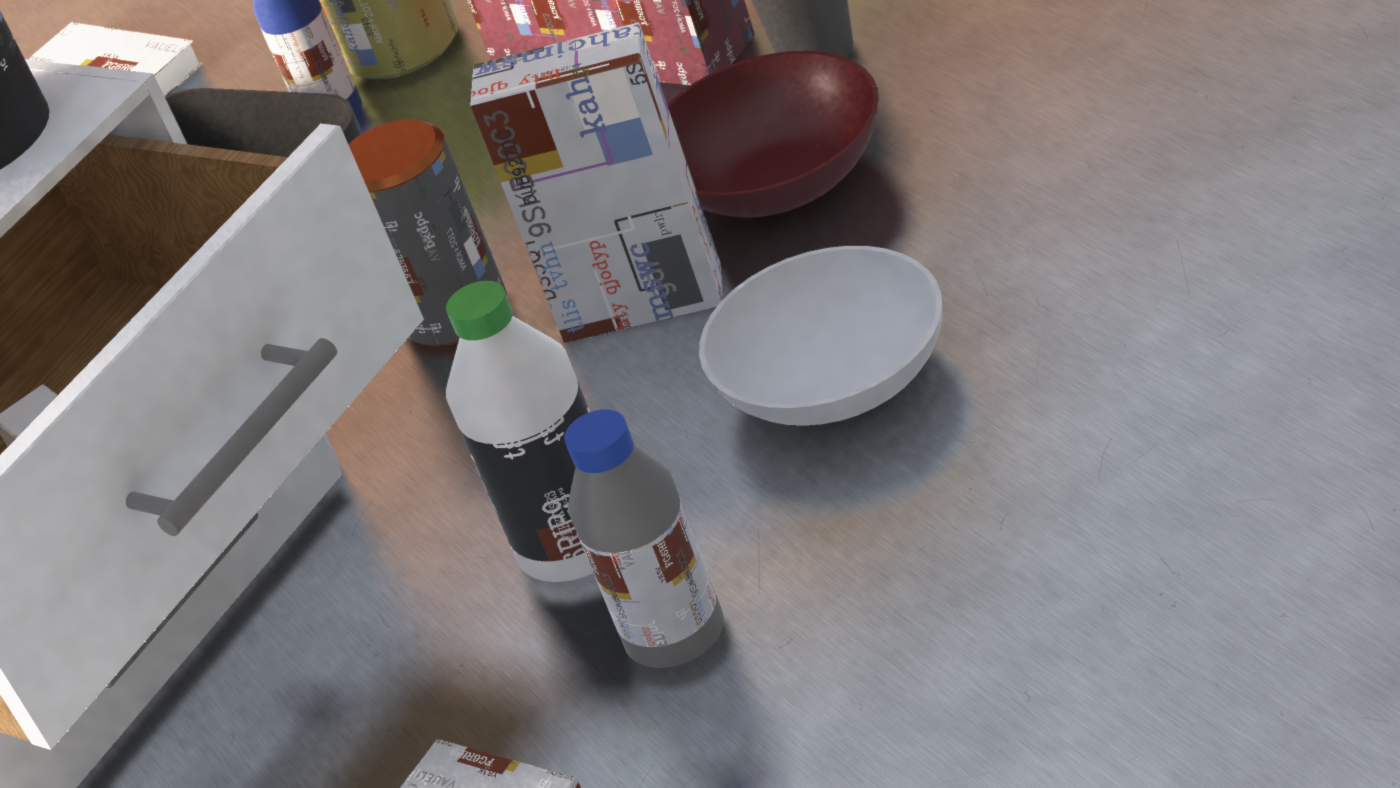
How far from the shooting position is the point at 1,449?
4.406 feet

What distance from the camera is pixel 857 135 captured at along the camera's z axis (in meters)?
1.53

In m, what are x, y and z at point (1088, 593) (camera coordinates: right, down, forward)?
(0.184, 0.095, 1.260)

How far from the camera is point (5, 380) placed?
1390mm

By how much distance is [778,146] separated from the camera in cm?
161.2

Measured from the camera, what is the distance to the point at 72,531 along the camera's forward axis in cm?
115.0

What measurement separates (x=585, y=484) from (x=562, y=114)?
0.27m

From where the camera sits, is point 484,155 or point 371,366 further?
point 484,155

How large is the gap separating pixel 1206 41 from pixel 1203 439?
354 mm

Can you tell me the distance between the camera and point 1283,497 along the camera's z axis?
127.3 cm

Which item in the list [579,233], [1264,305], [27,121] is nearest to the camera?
[27,121]

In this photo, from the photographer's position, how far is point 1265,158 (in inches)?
58.22

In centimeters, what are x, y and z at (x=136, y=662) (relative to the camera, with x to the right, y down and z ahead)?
(-28.9, 13.8, 135.9)

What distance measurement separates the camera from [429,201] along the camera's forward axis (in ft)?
4.90

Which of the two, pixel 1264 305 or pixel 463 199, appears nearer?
pixel 1264 305

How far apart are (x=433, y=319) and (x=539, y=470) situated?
0.799 ft

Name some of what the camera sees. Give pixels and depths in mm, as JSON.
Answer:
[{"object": "bowl", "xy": [823, 334], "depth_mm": 1460}, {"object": "box", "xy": [598, 182], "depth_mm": 1455}]

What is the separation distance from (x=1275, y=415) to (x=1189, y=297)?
0.361ft
